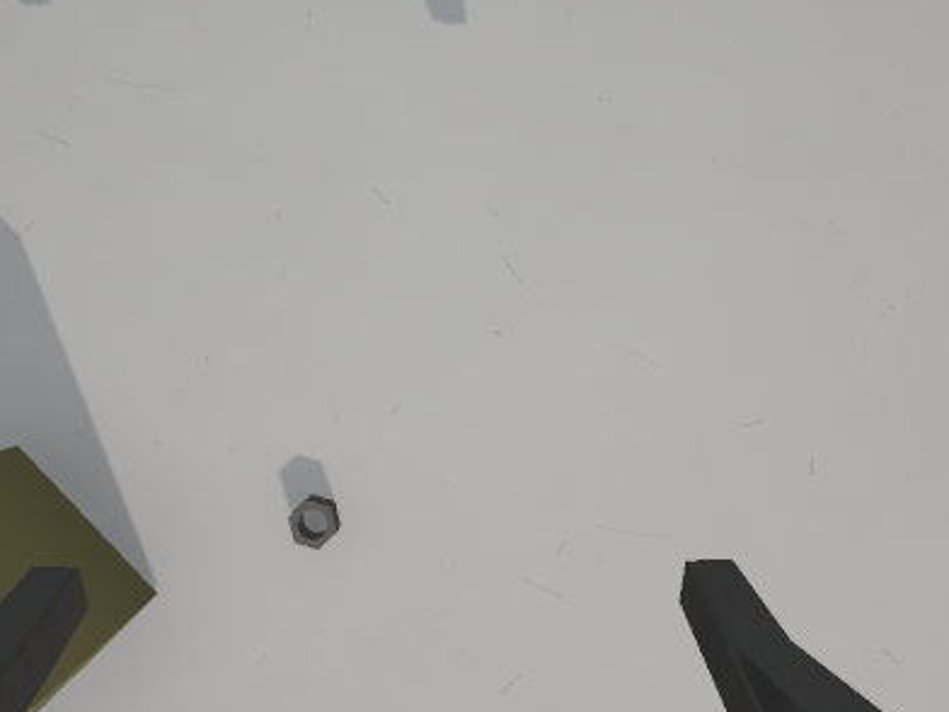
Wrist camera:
Can you confirm the jaws are lined up with the surface at <415, 429> to within 3 centimetres? Return a boolean.
True

Is the nut at <306, 531> inside 4 centimetres of the manipulator's finger tips? Return a boolean.
False

To aim straight at the surface at <582, 54>, how far up or down in the gripper's own frame should the gripper travel (cm)?
8.6 centimetres up.

how far do the fingers have to go forward to get to the surface at <415, 429>
In cm, please.
7.9 centimetres.

To center the gripper on the surface at <582, 54>, go left or right?
Right.

How far must you still advance to be level with the surface at <582, 54> (cm)?
12.0 centimetres.

